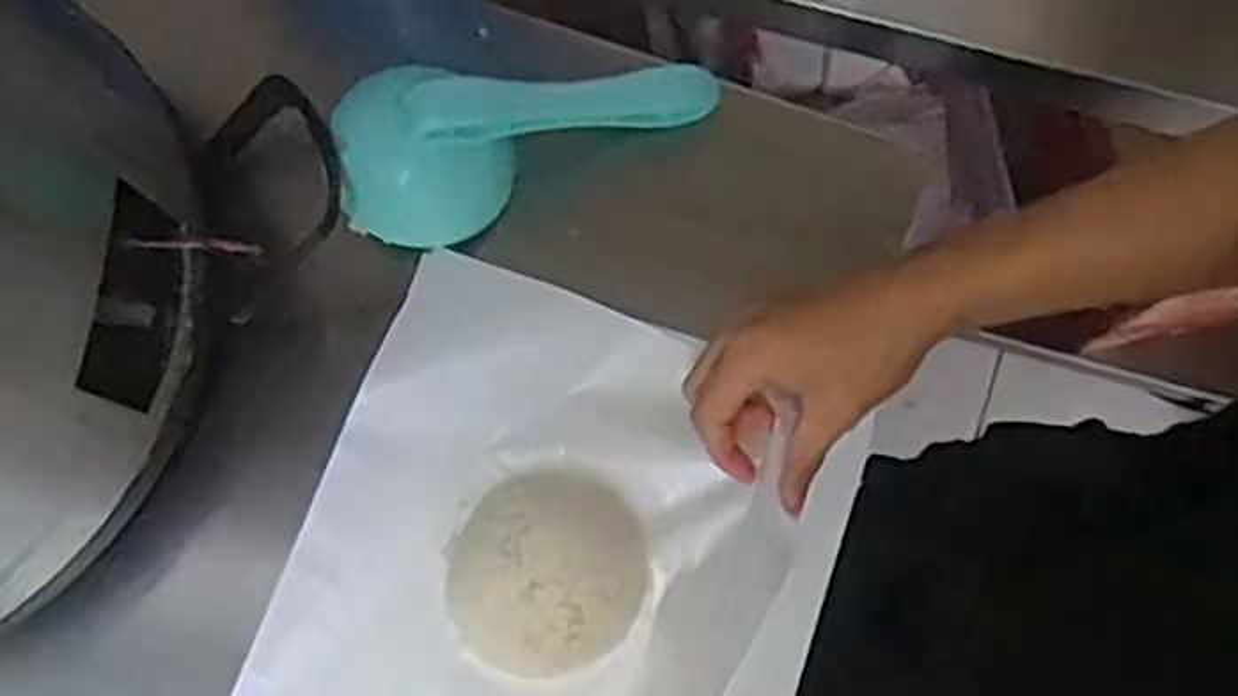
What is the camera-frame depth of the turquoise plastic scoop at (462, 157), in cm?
57.0
